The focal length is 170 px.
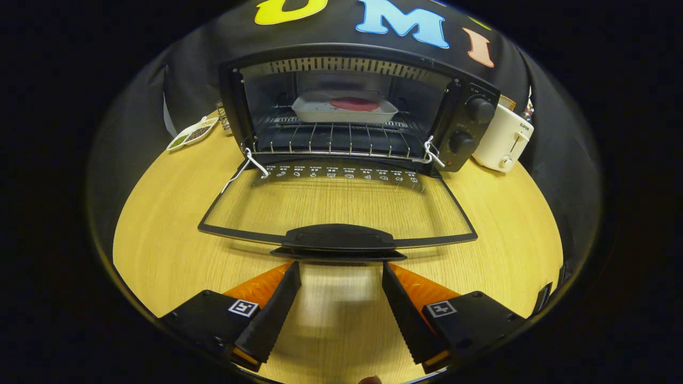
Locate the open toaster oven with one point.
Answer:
[357,106]

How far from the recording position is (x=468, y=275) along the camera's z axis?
5.52 inches

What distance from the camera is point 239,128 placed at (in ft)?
0.569

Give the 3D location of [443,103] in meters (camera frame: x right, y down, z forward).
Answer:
(0.118, -0.127, 0.155)

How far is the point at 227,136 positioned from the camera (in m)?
0.315

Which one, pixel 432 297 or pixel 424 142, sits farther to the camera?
pixel 424 142

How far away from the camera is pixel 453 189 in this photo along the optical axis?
9.33 inches

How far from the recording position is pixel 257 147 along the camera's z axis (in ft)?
0.666

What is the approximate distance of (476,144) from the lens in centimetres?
18.0

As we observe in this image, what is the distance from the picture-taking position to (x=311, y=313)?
0.117m

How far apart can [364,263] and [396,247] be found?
51mm

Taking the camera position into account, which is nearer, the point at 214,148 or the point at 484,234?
the point at 484,234

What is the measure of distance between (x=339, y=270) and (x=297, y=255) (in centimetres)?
4.8

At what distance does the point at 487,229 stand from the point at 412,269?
0.150m

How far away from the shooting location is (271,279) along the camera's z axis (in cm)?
10.6

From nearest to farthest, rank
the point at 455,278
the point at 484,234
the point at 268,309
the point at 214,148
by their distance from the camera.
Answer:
the point at 268,309
the point at 455,278
the point at 484,234
the point at 214,148

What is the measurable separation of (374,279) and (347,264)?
0.033 metres

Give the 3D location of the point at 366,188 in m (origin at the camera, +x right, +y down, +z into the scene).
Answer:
(0.025, -0.010, 0.218)
